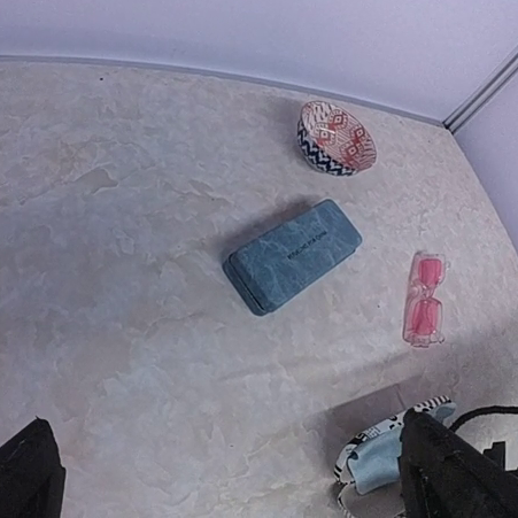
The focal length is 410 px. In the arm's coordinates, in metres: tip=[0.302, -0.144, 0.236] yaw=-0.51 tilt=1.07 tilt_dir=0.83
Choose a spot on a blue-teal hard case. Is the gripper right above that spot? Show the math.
Blue-teal hard case: at (293, 254)
Where the gripper would land: (114, 461)
Error right in the picture ≈ 0.151 m
Error up in the picture ≈ 0.195 m
Picture right, in the arm's axes = (cos(yaw), sin(yaw)) = (cos(-0.51), sin(-0.51)) = (0.873, -0.488)
Picture up, in the arm's axes = (-sin(yaw), cos(yaw)) = (0.488, 0.873)
Move = error right × picture right + error up × picture up = 0.151 × (0.873, -0.488) + 0.195 × (0.488, 0.873) = (0.227, 0.097) m
Target = tip + move = (0.302, -0.144) + (0.227, 0.097) = (0.529, -0.047) m
Length of the move = √(0.227² + 0.097²) = 0.247 m
Lined up (within 0.02 m)? 0.247 ≥ 0.02, so no
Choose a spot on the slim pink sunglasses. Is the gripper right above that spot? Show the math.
Slim pink sunglasses: at (425, 300)
Where the gripper would land: (114, 461)
Error right in the picture ≈ 0.357 m
Error up in the picture ≈ 0.178 m
Picture right, in the arm's axes = (cos(yaw), sin(yaw)) = (cos(-0.51), sin(-0.51)) = (0.873, -0.488)
Picture up, in the arm's axes = (-sin(yaw), cos(yaw)) = (0.488, 0.873)
Move = error right × picture right + error up × picture up = 0.357 × (0.873, -0.488) + 0.178 × (0.488, 0.873) = (0.399, -0.019) m
Target = tip + move = (0.302, -0.144) + (0.399, -0.019) = (0.701, -0.163) m
Length of the move = √(0.399² + (-0.019)²) = 0.399 m
Lined up (within 0.02 m)? 0.399 ≥ 0.02, so no
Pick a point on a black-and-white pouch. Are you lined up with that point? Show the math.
Black-and-white pouch: at (383, 458)
Where the gripper would land: (114, 461)
Error right in the picture ≈ 0.237 m
Error up in the picture ≈ -0.006 m
Picture right, in the arm's axes = (cos(yaw), sin(yaw)) = (cos(-0.51), sin(-0.51)) = (0.873, -0.488)
Picture up, in the arm's axes = (-sin(yaw), cos(yaw)) = (0.488, 0.873)
Move = error right × picture right + error up × picture up = 0.237 × (0.873, -0.488) + (-0.006) × (0.488, 0.873) = (0.204, -0.121) m
Target = tip + move = (0.302, -0.144) + (0.204, -0.121) = (0.506, -0.265) m
Length of the move = √(0.204² + (-0.121)²) = 0.237 m
Lined up (within 0.02 m)? 0.237 ≥ 0.02, so no
